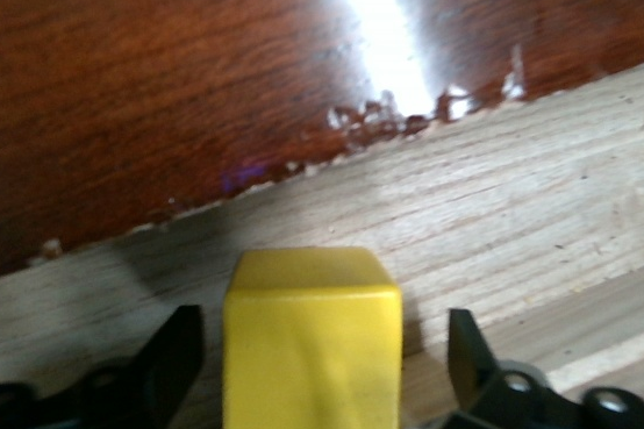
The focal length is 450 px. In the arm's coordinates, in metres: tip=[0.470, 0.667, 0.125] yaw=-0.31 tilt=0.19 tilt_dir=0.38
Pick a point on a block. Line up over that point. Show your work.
Block: pixel (312, 344)
Going straight down, the gripper lands at: (329, 322)
Gap right in the picture ~ -0.009 m
Gap up in the picture ~ 0.012 m (measured parallel to the ground, though from here the point appears below the landing spot)
Picture right, in the arm's axes = (cos(yaw), sin(yaw)) = (cos(-0.31), sin(-0.31)) = (0.952, -0.305)
Picture up, in the arm's axes = (-sin(yaw), cos(yaw)) = (0.305, 0.952)
Move = gap right * picture right + gap up * picture up = -0.009 * (0.952, -0.305) + 0.012 * (0.305, 0.952) = (-0.005, 0.014) m
New position = tip + move = (0.470, 0.667) + (-0.005, 0.014) = (0.465, 0.681) m
Length of the move = sqrt((-0.005)**2 + 0.014**2) = 0.015 m
Already lined up (within 0.02 m)? 0.015 < 0.02, so yes
